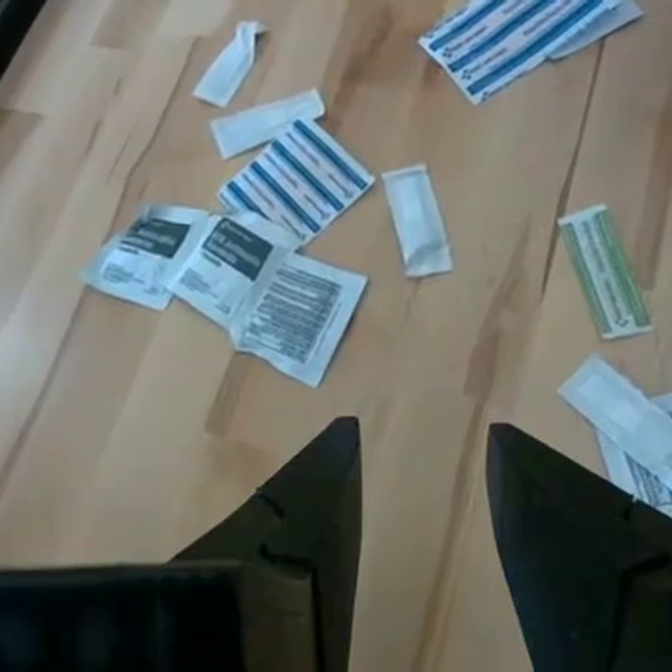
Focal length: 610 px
Find the depth of the striped strip at [338, 161].
Answer:
30.6 centimetres
What's the blue-striped bandage packet at [305, 180]'s width?
Answer:
5.2 centimetres
From the striped strip at [338, 161], how far is the blue-striped bandage packet at [305, 180]?
Answer:
1.9 centimetres
Who's farther from the camera here, the greenish strip at [620, 262] or the blue-striped bandage packet at [305, 180]?
Answer:
the blue-striped bandage packet
